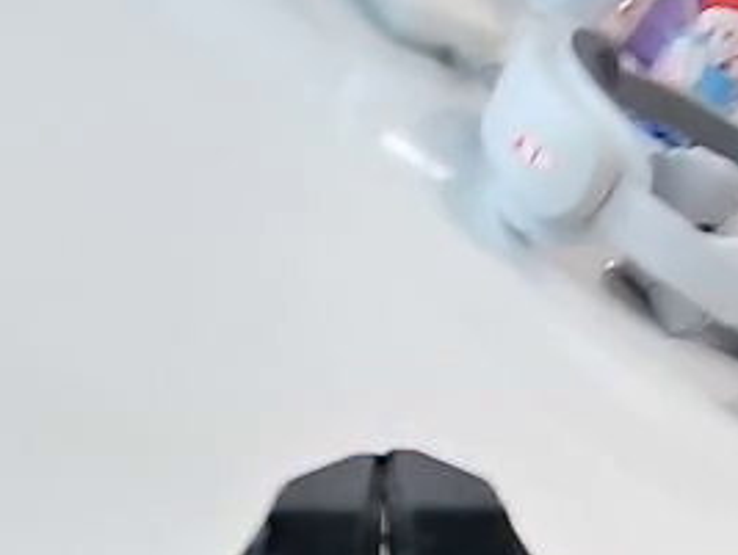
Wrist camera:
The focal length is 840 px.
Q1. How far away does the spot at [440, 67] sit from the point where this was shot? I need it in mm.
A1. about 536 millimetres

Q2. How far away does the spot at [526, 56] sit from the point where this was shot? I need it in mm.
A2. about 410 millimetres

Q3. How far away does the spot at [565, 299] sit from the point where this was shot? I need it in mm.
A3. about 382 millimetres

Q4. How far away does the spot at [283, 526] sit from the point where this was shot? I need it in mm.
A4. about 76 millimetres

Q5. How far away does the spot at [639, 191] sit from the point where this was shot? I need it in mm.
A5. about 354 millimetres

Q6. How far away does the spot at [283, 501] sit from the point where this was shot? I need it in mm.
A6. about 81 millimetres

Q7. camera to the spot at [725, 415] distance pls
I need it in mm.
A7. about 378 millimetres

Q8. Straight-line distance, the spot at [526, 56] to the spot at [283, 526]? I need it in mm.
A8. about 364 millimetres

